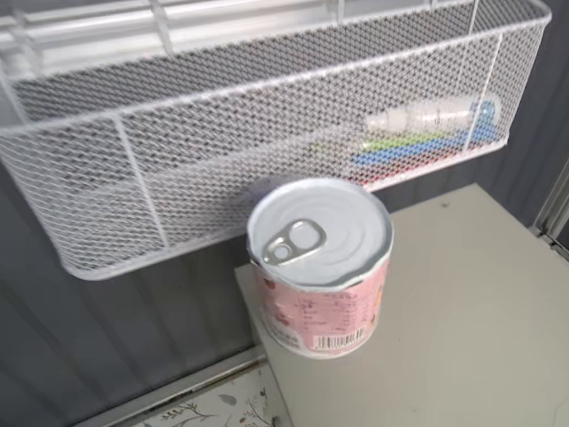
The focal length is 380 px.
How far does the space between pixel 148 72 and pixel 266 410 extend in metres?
0.436

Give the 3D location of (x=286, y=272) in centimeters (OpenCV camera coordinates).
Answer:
(0.2, 2.7, 17.7)

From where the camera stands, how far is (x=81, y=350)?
0.482 metres

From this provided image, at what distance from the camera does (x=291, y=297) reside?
17.6cm

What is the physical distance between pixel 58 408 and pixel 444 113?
592 millimetres

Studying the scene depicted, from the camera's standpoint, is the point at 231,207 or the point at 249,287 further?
the point at 231,207

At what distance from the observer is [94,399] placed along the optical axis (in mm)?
546

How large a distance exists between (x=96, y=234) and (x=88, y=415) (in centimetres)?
45.1

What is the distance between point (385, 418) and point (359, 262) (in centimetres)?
7.7

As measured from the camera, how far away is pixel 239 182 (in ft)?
0.853

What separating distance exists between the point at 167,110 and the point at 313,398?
0.164 meters

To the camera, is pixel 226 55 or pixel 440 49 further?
pixel 226 55

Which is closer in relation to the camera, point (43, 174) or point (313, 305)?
point (313, 305)

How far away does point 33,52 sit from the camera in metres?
0.268

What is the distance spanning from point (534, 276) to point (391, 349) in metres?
0.114

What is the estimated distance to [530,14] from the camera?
315mm

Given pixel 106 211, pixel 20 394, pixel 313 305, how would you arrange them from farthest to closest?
pixel 20 394 > pixel 106 211 > pixel 313 305

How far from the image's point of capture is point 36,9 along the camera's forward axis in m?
0.280

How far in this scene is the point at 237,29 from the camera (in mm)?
310

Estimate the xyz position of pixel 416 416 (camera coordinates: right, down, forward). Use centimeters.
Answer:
(6.8, 9.7, 18.1)

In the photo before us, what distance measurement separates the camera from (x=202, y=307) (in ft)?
1.720

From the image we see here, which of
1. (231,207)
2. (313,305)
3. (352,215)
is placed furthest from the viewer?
(231,207)

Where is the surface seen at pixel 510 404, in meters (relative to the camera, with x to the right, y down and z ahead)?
(0.119, 0.093, 0.182)
